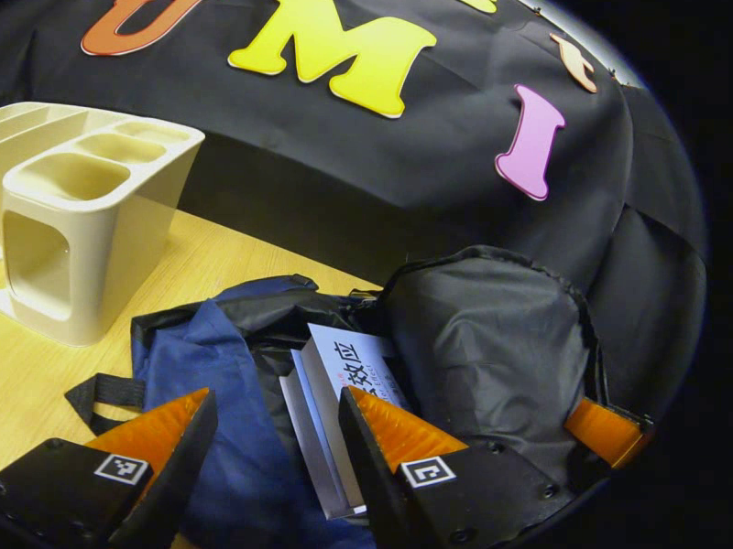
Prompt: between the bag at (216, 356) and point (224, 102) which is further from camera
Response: point (224, 102)

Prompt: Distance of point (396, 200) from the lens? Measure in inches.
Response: approx. 20.7 inches

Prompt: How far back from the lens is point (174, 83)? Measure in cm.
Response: approx. 33.9 centimetres

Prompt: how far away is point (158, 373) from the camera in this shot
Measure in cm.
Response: approx. 15.0 centimetres

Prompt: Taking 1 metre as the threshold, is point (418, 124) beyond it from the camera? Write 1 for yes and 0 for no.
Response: 0

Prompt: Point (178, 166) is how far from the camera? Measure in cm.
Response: approx. 20.4 centimetres

